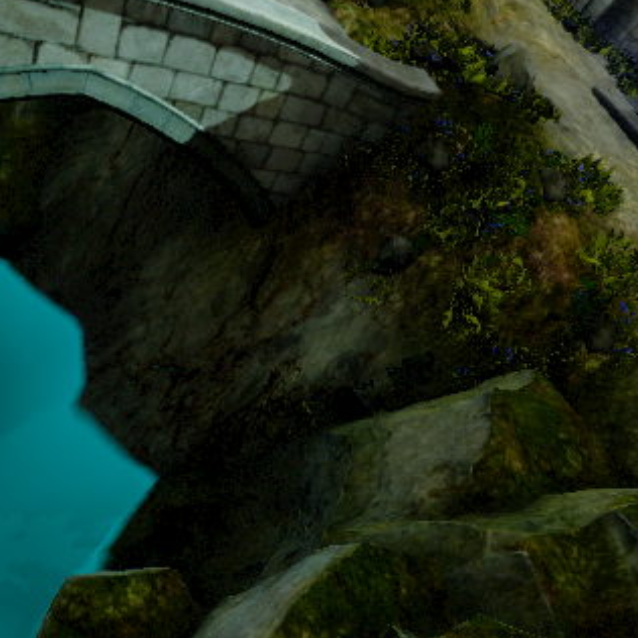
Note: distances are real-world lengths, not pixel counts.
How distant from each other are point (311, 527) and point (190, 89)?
7.04m

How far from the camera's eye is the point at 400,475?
346 inches

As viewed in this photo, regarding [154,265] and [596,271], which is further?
[154,265]

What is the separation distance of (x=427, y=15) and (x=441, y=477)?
9.96 metres

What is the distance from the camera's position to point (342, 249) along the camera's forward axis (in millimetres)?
12454

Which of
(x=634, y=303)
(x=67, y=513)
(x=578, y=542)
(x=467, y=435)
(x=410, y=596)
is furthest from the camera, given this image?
(x=67, y=513)

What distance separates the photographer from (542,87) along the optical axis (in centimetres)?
1495

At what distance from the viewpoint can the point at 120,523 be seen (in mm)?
12275

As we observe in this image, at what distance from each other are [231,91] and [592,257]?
6.62 m

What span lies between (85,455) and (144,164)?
21.3 ft

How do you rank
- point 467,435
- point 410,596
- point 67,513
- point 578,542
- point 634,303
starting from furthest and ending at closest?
point 67,513, point 634,303, point 467,435, point 578,542, point 410,596

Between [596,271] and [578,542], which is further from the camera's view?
[596,271]

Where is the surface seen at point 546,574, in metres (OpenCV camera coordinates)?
(2.18, 2.50, 6.25)

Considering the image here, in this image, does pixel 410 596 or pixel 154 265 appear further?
pixel 154 265

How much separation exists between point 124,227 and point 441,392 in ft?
26.4

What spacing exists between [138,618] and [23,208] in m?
11.1

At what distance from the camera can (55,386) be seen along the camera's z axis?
14408 mm

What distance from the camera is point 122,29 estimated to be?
918 cm

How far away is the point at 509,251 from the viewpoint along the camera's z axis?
38.3 ft

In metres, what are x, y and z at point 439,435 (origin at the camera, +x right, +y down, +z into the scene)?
(1.62, 1.65, 8.98)

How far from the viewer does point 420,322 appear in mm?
11616

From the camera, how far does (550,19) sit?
18.8 meters

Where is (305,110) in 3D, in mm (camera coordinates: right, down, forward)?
(-289, -3440, 11427)
